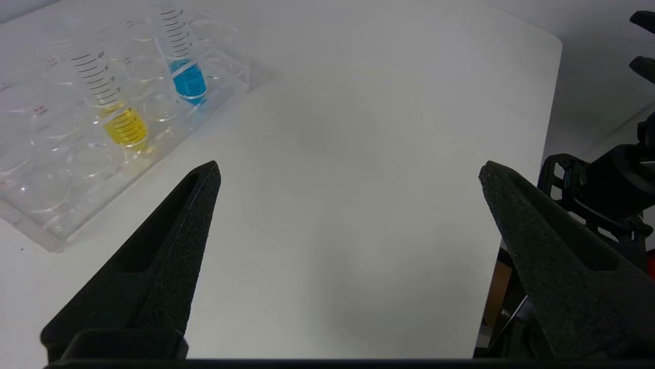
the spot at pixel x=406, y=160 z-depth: 36 centimeters
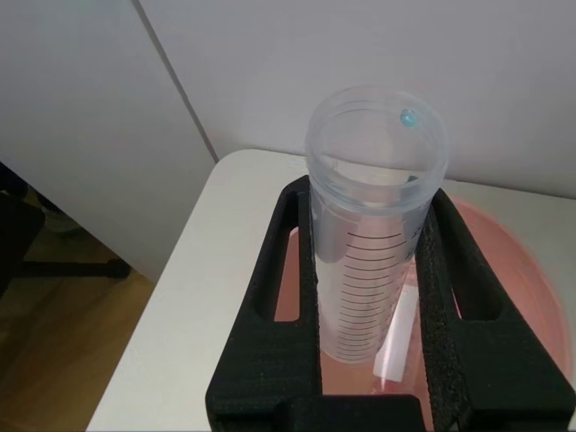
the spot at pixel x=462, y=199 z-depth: 30 centimeters
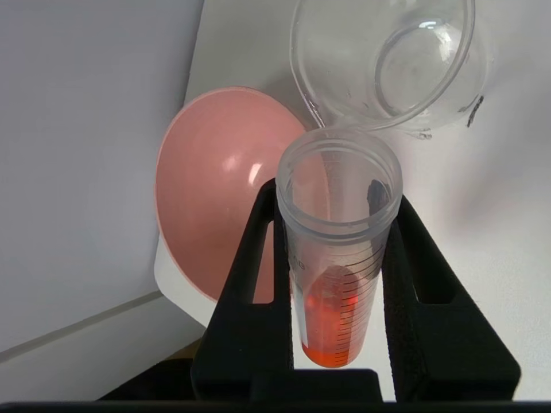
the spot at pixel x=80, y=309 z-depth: 36 centimeters
